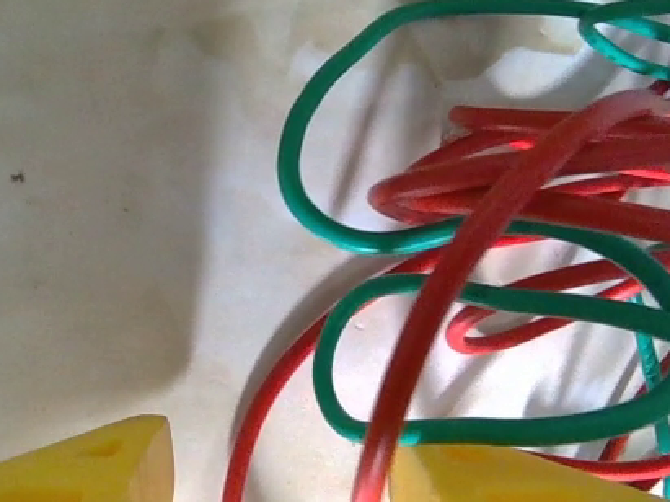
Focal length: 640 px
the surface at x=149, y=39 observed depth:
8.8 centimetres
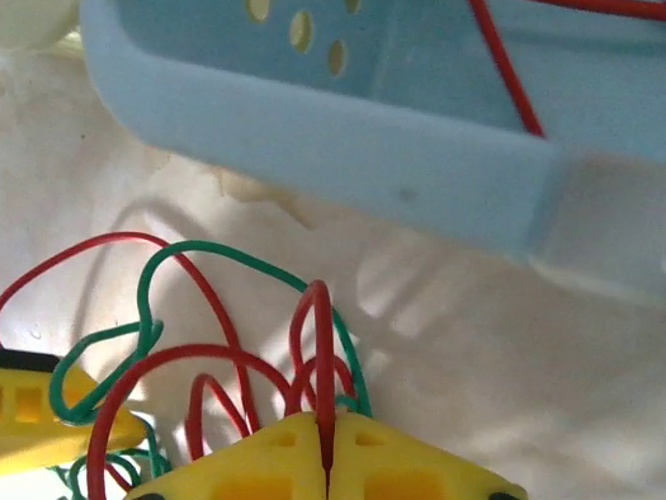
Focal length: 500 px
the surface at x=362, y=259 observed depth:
14.1 centimetres
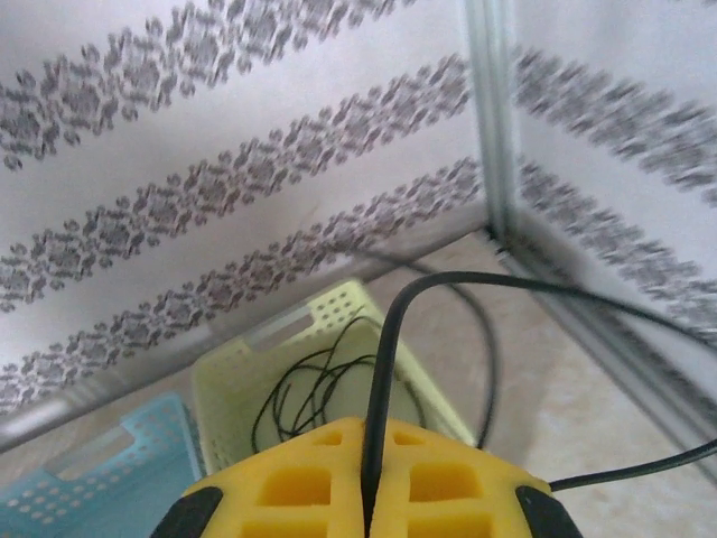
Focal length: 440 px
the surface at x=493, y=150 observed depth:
55.7 centimetres
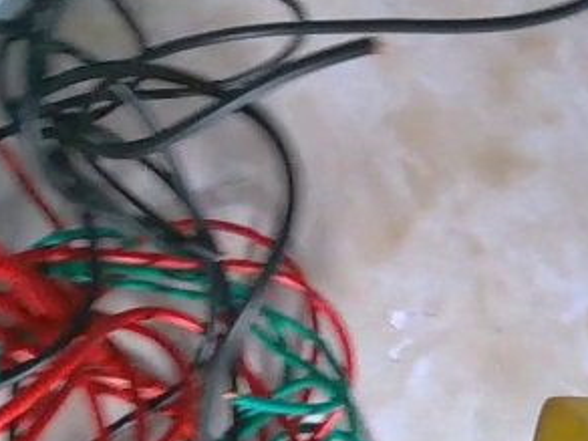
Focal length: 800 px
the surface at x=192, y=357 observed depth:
23.1 centimetres
